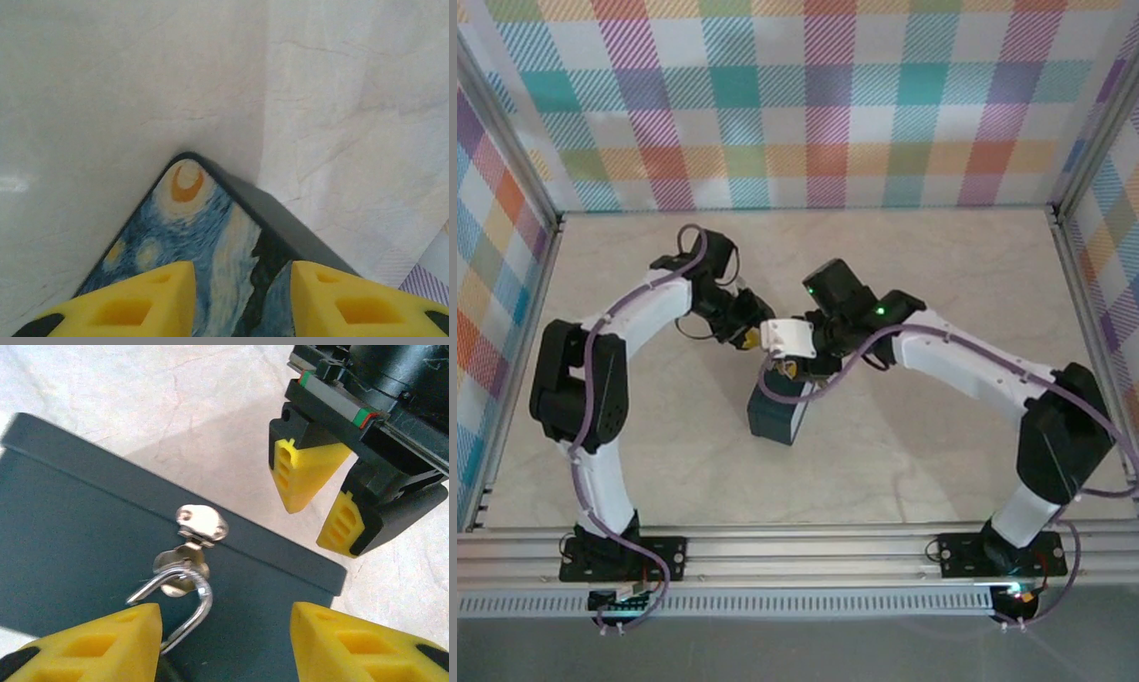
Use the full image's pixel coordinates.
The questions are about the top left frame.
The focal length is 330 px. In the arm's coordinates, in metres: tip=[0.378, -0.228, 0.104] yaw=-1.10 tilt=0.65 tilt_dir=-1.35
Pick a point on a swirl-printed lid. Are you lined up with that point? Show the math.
Swirl-printed lid: pixel (186, 228)
Going straight down, the gripper lands at: (131, 146)
Error right in the image: about 0.006 m
Error up in the image: about -0.026 m
Image right, in the arm's axes = (cos(yaw), sin(yaw)) = (cos(-1.10), sin(-1.10)) = (0.454, -0.891)
Image up, in the arm's axes = (-sin(yaw), cos(yaw)) = (0.891, 0.454)
Move = error right * image right + error up * image up = 0.006 * (0.454, -0.891) + (-0.026) * (0.891, 0.454) = (-0.020, -0.017) m
Target = tip + move = (0.378, -0.228) + (-0.020, -0.017) = (0.358, -0.245) m
Distance to move = sqrt((-0.020)^2 + (-0.017)^2) = 0.026 m
Lined up (within 0.02 m)? 0.026 >= 0.02, so no
